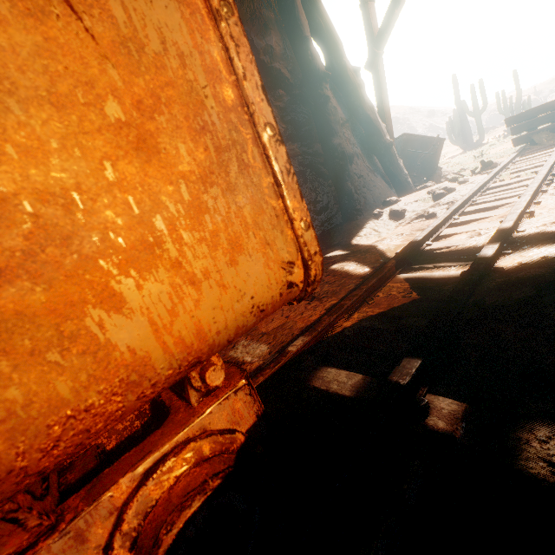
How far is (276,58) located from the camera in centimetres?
425

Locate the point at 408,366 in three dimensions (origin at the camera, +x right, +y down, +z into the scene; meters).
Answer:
(0.58, 0.39, 1.22)

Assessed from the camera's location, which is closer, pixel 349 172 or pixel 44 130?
pixel 44 130

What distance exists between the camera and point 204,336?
0.53 m

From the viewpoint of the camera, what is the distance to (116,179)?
435 mm

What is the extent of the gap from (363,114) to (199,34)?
586 centimetres

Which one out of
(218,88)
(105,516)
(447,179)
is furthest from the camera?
(447,179)

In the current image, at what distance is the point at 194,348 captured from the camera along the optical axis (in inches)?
20.5

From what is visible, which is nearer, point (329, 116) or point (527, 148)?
point (329, 116)

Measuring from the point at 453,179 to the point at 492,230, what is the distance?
374cm

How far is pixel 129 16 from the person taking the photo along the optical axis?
0.46 metres

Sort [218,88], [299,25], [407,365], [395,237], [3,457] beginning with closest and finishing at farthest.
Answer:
[3,457] < [218,88] < [407,365] < [395,237] < [299,25]

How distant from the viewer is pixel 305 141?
491 cm

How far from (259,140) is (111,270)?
0.40 meters

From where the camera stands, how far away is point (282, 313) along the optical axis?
2.46m

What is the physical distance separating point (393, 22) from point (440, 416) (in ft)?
24.2

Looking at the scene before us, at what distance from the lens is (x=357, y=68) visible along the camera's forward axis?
5055 mm

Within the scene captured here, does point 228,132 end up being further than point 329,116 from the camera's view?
No

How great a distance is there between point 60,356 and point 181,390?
0.55m

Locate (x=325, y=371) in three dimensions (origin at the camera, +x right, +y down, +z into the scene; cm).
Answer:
(27, 53, 156)

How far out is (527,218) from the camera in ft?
8.02

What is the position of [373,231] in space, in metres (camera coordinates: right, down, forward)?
(1.59, -0.77, 4.60)

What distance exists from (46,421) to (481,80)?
2837 centimetres
